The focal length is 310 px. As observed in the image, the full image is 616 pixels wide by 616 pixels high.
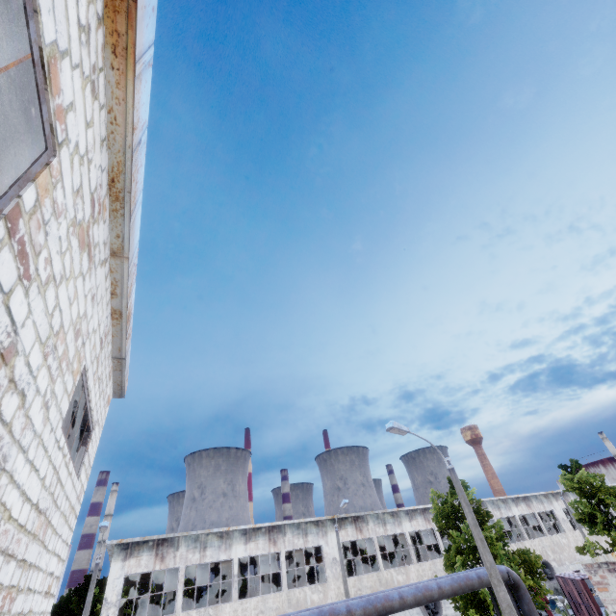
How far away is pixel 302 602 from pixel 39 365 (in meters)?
32.2

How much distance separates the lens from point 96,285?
4.87 meters

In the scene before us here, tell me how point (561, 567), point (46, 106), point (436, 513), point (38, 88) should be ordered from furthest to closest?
point (561, 567), point (436, 513), point (46, 106), point (38, 88)

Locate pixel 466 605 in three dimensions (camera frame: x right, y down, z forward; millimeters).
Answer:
(7731, 14546, 15039)

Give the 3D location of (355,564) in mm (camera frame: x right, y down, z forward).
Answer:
(6521, 35108, 42156)

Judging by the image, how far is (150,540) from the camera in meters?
23.8

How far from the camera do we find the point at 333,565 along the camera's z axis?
2767cm

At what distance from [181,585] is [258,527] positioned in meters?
6.72

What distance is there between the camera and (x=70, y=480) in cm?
559

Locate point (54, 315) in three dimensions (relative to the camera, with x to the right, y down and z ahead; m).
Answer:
(-2.75, 0.08, 3.35)

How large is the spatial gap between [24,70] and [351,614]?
48.0 feet

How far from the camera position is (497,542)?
15.8 meters

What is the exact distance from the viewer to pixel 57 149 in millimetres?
2705

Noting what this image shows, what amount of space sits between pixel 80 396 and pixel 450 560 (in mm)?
19127

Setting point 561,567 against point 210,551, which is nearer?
point 210,551

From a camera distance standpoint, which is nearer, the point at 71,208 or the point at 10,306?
the point at 10,306

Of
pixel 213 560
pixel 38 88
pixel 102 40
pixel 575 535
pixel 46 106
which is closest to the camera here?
pixel 38 88

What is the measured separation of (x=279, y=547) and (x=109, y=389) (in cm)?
2675

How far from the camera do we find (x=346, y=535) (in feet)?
97.5

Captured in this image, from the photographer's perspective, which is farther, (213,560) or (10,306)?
(213,560)

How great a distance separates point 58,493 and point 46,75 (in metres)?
5.70

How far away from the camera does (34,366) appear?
3064 mm

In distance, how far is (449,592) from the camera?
1185 cm
